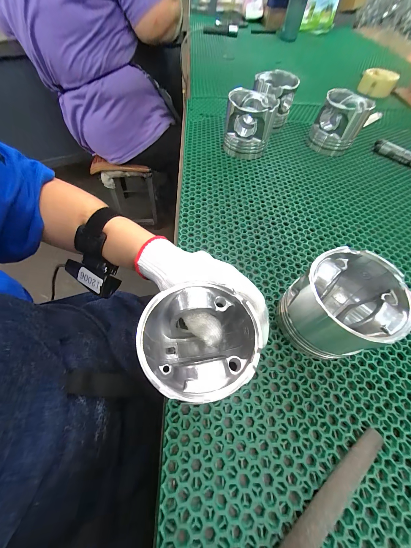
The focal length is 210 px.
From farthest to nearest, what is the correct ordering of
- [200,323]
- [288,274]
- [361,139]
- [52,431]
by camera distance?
[361,139] > [288,274] > [52,431] > [200,323]

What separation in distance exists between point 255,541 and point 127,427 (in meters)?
0.281

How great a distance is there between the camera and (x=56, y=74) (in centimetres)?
64.3

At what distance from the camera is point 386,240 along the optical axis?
1.108ft

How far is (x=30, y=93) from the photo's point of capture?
845 mm

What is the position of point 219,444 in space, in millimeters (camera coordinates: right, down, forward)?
(13, 160, 195)

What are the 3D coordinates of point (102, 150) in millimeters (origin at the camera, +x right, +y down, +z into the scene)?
(-403, -487, 813)

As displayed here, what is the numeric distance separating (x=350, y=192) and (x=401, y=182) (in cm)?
13.0

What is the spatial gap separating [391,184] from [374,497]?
501 mm

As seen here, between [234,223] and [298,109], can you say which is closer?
[234,223]

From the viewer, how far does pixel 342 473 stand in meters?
0.181

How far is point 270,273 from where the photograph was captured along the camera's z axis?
0.294 metres

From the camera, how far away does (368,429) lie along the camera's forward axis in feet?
0.663

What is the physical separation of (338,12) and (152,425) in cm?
187.2

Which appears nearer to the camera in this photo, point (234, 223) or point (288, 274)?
point (288, 274)

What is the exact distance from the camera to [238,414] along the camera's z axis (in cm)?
20.7

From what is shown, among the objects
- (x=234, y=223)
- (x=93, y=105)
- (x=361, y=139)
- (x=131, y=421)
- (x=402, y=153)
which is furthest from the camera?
(x=93, y=105)

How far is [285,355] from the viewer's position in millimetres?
236

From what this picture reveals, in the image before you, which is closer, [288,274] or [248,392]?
[248,392]

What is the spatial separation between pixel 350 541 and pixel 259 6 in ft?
5.893

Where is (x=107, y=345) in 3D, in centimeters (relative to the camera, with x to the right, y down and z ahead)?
(-16.9, 12.4, 35.8)

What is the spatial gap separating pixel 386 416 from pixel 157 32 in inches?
41.48

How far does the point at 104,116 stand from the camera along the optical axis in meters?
0.716
